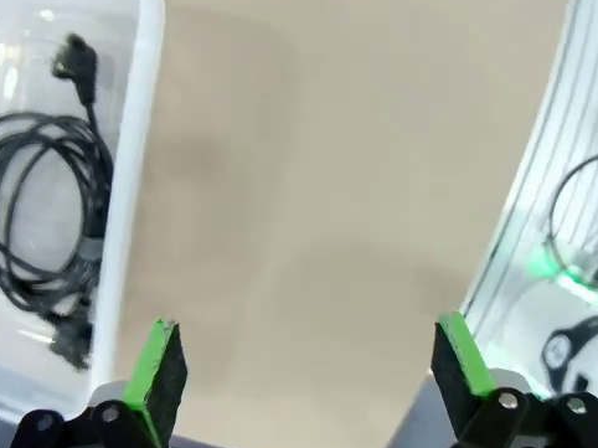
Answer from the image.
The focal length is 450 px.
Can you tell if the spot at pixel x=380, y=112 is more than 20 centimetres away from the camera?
yes

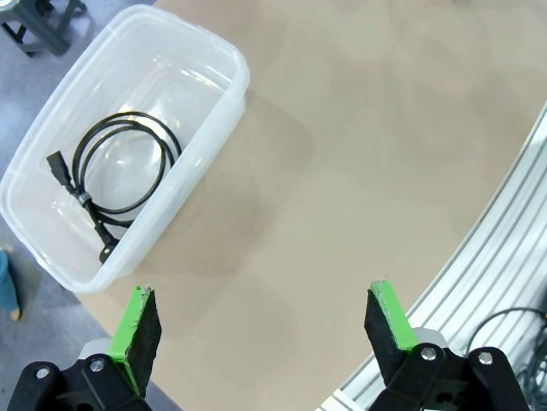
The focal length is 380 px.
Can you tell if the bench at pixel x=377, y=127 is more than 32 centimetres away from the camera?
yes

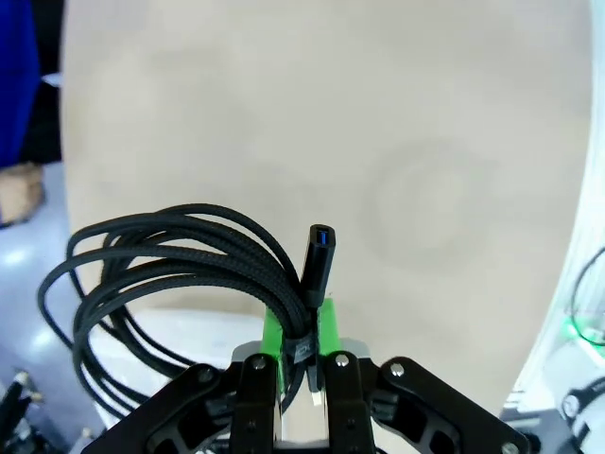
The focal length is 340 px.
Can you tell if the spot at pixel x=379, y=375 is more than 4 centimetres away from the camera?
yes

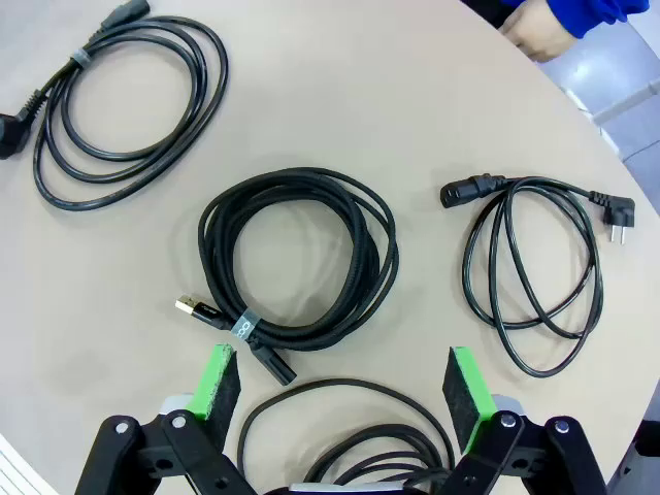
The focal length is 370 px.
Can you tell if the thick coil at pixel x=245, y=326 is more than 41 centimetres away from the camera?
no

